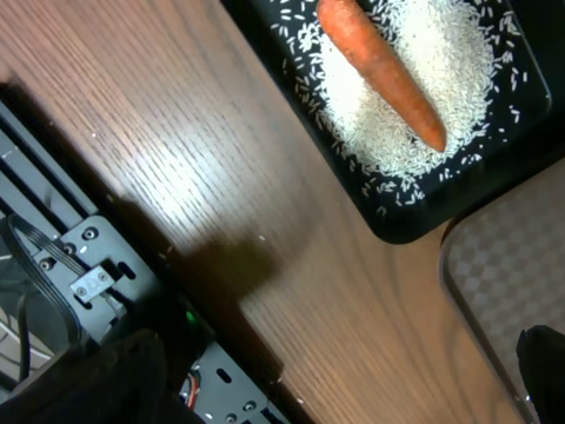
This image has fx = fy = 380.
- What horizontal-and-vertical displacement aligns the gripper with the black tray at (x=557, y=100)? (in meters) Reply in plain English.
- Pointing the fingers straight at the black tray calls for a shift of 0.168 m to the right and 0.021 m up.
